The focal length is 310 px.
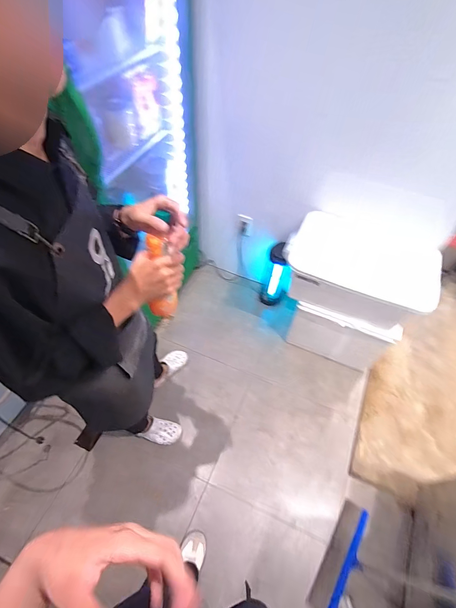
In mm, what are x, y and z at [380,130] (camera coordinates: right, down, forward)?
(644, -726, 1386)

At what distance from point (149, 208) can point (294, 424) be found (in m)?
1.25

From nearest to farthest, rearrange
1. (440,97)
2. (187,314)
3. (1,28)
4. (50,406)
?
(1,28) < (440,97) < (50,406) < (187,314)

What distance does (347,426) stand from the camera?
142.5cm

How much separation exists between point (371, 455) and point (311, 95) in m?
1.64

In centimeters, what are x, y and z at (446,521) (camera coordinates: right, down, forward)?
(76.9, 77.2, 103.4)

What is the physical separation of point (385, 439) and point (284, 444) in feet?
1.62

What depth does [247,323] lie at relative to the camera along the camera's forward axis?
178.3 cm

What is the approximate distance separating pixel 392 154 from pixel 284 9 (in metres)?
0.69

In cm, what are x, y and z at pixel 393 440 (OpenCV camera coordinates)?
(78.7, 65.7, 142.8)

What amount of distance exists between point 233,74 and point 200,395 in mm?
1458

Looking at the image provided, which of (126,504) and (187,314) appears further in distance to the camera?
(187,314)

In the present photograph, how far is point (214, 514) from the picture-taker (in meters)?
1.22

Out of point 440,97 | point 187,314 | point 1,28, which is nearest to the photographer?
point 1,28

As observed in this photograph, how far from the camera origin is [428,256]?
4.449ft

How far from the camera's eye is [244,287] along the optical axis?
1.89 metres

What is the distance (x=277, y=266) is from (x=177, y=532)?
1.36 meters

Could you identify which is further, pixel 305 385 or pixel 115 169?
pixel 305 385

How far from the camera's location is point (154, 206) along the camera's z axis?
1.972ft

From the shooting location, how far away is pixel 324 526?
1.19m

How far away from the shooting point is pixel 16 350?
17.26 inches

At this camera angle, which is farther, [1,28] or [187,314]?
[187,314]

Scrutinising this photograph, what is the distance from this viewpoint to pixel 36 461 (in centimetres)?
130.1
